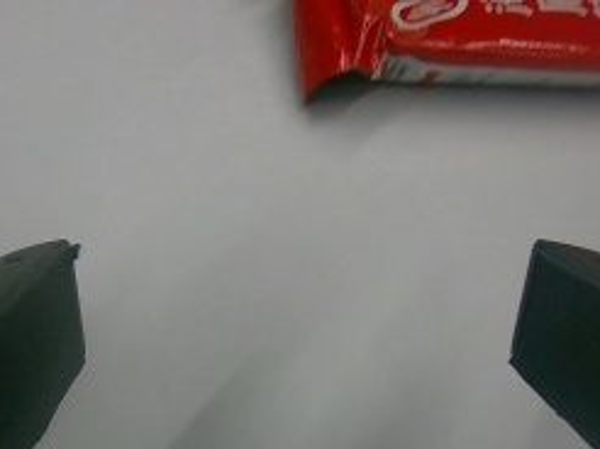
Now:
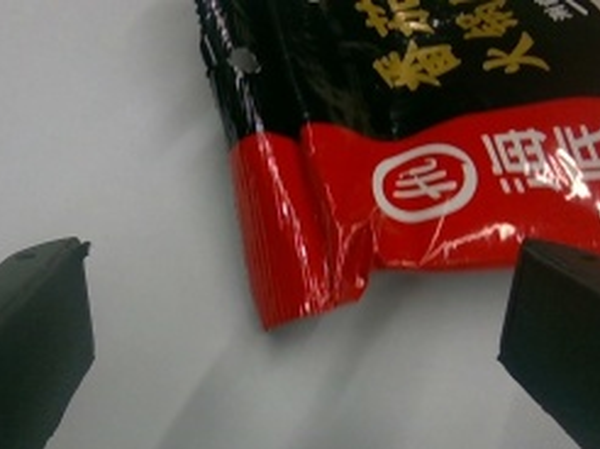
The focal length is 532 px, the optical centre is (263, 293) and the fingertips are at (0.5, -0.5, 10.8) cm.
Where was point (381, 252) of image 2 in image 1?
[394, 37]
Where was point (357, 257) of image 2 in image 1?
[374, 38]
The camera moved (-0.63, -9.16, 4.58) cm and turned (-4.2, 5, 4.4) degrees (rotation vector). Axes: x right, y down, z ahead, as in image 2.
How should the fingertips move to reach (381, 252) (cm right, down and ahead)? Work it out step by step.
In image 1: (394, 37)
Lens distortion: small
Without the rotation = (394, 37) rotated by (4.2, -5, -4.4) degrees = (328, -16)
Shift in y = -16 − 252 = -268 px
Pixels from centre = -16 − 293 = -309 px
Depth = (focal length × move down − pixels from centre × move ahead) ÷ shift = (532 × (-9.16) − (-309) × 4.58) ÷ (-268) = (-4873.12 − (-1415.22)) ÷ (-268) = -3457.9 ÷ (-268) = 12.9 cm
Right of the camera = (x − centre x) × depth ÷ focal length = (381 − 263) × 12.9 ÷ 532 = 2.9 cm
Down from the camera = (y − centre y) × depth ÷ focal length = (252 − 293) × 12.9 ÷ 532 = -1.0 cm
Offset = (right, down, depth) − fingertips = (2.9, -1.0, 12.9) − (0.5, -0.5, 10.8) = (2.4, -0.5, 2.1) cm
Is that point where the fingertips would close? no
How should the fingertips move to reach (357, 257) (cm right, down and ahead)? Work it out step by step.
In image 1: (374, 38)
Lens distortion: small
Without the rotation = (374, 38) rotated by (4.2, -5, -4.4) degrees = (308, -14)
Shift in y = -14 − 257 = -271 px
Pixels from centre = -14 − 293 = -307 px
Depth = (focal length × move down − pixels from centre × move ahead) ÷ shift = (532 × (-9.16) − (-307) × 4.58) ÷ (-271) = (-4873.12 − (-1406.06)) ÷ (-271) = -3467.06 ÷ (-271) = 12.8 cm
Right of the camera = (x − centre x) × depth ÷ focal length = (357 − 263) × 12.8 ÷ 532 = 2.3 cm
Down from the camera = (y − centre y) × depth ÷ focal length = (257 − 293) × 12.8 ÷ 532 = -0.9 cm
Offset = (right, down, depth) − fingertips = (2.3, -0.9, 12.8) − (0.5, -0.5, 10.8) = (1.8, -0.4, 2.0) cm
Is that point where the fingertips would close? no
